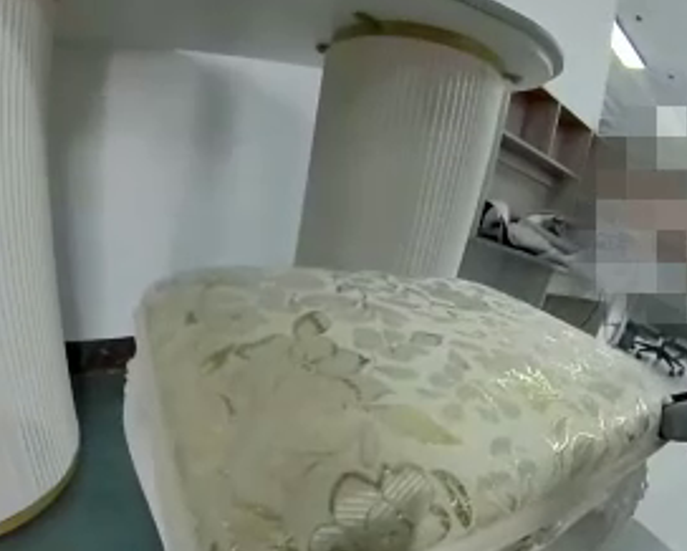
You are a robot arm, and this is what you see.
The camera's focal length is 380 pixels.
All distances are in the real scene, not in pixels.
* **the spot at pixel (559,281) to the spot at pixel (615,261) straight line:** 8 inches
* **distance from camera to the spot at pixel (615,261):** 43 inches
* **depth to the spot at pixel (511,254):** 43 inches
* **the spot at pixel (529,289) distance from lens:** 43 inches
* **camera depth of the spot at pixel (559,281):** 42 inches
